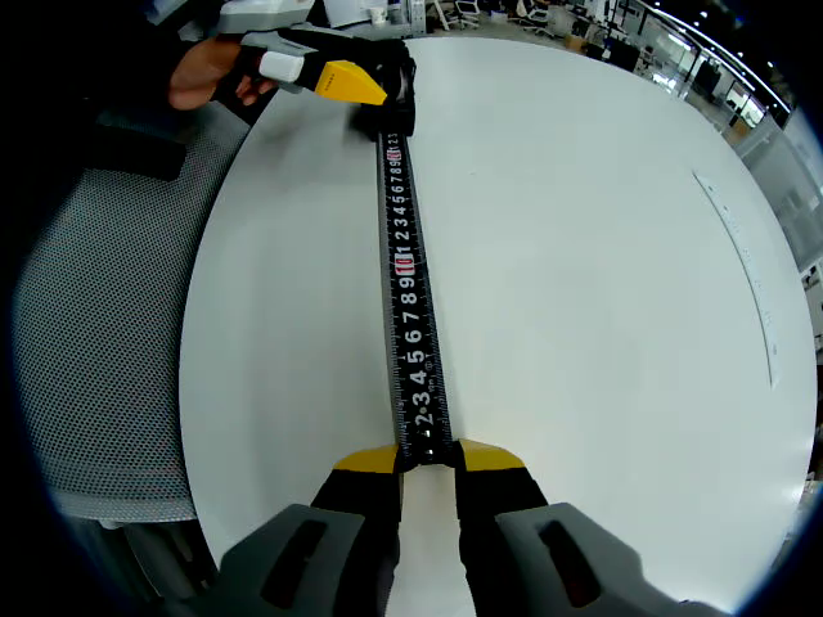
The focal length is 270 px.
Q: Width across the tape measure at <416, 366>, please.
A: 23 millimeters.
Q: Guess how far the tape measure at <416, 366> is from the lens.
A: 123 millimeters.
